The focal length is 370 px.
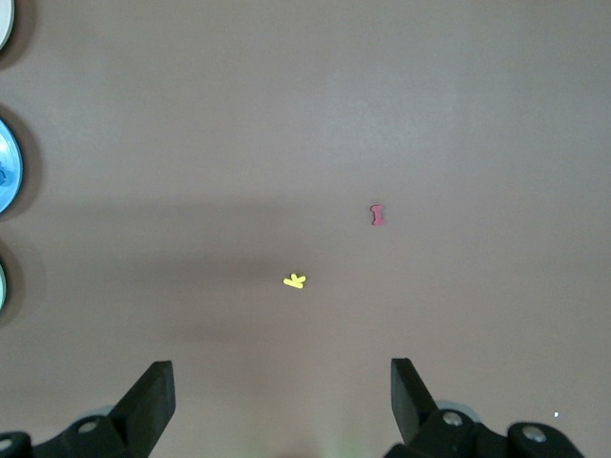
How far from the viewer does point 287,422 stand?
2.214ft

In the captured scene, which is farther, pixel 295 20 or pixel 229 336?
pixel 229 336

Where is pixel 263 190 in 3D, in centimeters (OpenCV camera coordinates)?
(-7.2, -6.4, 59.4)

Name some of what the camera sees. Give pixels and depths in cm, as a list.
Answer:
- dark red letter [377,214]: 59.3 cm
- yellow letter [294,281]: 61.2 cm

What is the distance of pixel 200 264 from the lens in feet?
2.033

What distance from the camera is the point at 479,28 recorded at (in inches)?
21.21

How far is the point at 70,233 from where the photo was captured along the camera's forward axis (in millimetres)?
614

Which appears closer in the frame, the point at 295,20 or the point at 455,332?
the point at 295,20

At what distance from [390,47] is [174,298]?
53.2cm

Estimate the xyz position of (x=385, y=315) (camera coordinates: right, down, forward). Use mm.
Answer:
(132, 145, 630)

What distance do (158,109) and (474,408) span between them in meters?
0.743

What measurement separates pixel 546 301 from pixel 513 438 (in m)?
0.633

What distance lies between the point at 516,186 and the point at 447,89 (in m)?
0.190

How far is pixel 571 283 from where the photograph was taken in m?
0.612

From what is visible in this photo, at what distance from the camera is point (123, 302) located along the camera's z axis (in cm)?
63.5

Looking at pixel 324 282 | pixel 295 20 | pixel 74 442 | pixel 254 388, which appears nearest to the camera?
pixel 74 442

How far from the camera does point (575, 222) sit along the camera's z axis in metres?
0.591

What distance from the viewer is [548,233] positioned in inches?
23.47
